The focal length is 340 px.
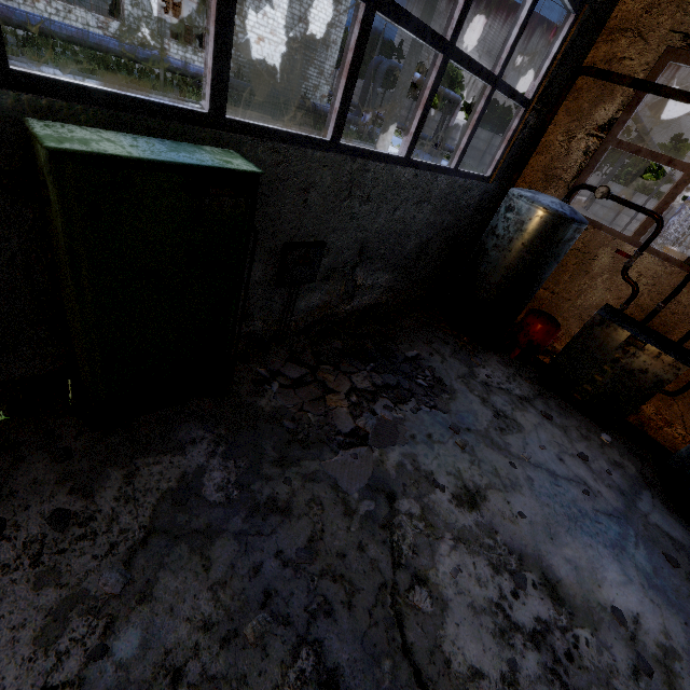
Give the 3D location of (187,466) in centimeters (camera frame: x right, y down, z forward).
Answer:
(-150, 116, 329)

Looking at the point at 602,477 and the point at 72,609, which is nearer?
the point at 72,609

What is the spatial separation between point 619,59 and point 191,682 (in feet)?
30.4

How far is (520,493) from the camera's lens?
435 cm

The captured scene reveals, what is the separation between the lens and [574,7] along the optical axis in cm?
481

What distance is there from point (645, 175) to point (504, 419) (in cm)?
3818

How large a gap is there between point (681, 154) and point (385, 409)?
138 ft

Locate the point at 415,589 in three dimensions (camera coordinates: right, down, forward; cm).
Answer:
(63, 218, 308)

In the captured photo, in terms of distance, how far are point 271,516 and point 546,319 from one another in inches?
233

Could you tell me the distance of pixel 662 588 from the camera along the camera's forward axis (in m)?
3.94

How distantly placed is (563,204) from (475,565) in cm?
560

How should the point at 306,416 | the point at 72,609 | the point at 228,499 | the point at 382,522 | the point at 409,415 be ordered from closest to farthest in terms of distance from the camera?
the point at 72,609, the point at 228,499, the point at 382,522, the point at 306,416, the point at 409,415

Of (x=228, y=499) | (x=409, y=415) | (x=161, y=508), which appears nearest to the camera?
(x=161, y=508)

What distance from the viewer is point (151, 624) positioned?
2.38m

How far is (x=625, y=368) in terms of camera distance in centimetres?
561

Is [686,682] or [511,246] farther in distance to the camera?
[511,246]

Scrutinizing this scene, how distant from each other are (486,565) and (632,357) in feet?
14.0

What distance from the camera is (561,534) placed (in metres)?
4.07

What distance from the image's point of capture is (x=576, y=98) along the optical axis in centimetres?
602

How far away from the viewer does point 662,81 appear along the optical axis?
72.2 meters

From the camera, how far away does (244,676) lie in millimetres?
2332

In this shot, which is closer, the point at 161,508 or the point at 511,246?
the point at 161,508

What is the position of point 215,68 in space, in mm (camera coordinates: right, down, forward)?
(-956, -2035, 2539)
